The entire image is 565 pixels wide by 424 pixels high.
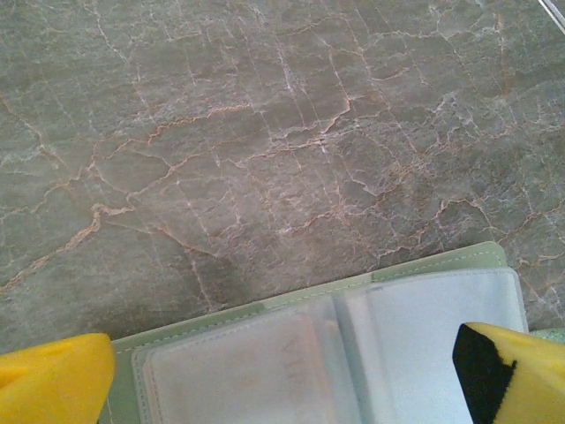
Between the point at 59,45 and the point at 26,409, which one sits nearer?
the point at 26,409

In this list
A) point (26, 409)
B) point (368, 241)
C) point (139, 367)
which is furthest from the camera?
point (368, 241)

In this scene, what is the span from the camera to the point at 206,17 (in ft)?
0.45

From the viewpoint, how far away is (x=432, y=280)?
0.437 ft

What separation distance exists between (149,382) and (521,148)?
0.598 ft

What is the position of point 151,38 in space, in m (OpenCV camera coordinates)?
(-0.049, -0.067, 0.133)

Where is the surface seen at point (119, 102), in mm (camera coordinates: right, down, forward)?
(-59, -41, 128)

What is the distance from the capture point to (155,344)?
120mm

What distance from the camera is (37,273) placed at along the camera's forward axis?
0.12m

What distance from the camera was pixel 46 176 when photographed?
12.0cm

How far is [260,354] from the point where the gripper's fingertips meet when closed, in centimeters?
2.9

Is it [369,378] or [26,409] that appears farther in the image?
[369,378]

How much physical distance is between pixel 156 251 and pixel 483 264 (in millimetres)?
129

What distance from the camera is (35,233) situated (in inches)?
4.63

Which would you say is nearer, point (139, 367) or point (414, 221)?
point (139, 367)

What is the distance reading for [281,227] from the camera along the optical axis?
0.436 ft

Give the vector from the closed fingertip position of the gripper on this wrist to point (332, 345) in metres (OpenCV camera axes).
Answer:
(0.018, 0.013, 0.030)

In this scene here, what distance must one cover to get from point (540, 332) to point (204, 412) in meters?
0.14

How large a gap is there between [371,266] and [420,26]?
4.35 inches

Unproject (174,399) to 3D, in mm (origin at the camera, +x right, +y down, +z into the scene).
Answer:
(-35, 64, 117)

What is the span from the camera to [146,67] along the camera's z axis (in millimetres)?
131

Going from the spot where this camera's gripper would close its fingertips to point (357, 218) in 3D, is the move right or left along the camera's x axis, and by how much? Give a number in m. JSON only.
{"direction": "right", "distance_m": 0.031}

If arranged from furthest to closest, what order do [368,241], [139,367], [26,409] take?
[368,241] > [139,367] > [26,409]

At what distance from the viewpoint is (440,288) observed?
0.436ft

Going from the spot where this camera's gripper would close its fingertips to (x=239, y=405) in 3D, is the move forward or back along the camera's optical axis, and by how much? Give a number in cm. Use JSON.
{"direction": "forward", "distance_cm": 2.1}

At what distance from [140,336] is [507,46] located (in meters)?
0.20

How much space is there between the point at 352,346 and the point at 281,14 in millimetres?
135
